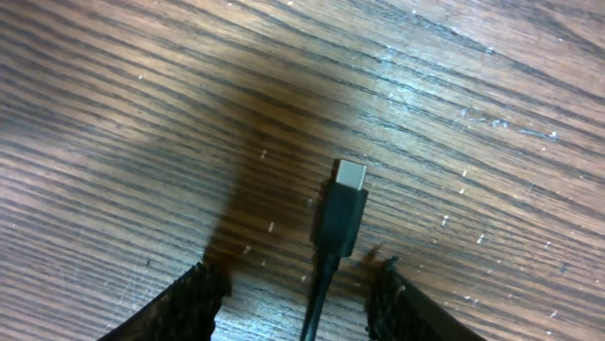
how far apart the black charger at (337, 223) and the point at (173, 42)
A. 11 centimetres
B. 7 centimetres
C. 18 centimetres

B. 7 centimetres

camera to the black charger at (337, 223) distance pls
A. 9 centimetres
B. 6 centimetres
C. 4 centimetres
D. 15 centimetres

A. 9 centimetres

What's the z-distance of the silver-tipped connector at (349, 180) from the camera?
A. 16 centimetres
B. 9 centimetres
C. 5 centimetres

B. 9 centimetres

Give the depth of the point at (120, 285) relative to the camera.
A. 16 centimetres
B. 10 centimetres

B. 10 centimetres

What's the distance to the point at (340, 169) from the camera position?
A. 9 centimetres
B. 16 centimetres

A. 9 centimetres

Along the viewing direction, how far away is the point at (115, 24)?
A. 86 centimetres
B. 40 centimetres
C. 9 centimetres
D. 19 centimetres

C. 9 centimetres

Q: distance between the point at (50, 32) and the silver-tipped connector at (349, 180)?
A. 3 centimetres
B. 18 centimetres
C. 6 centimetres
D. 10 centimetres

D. 10 centimetres

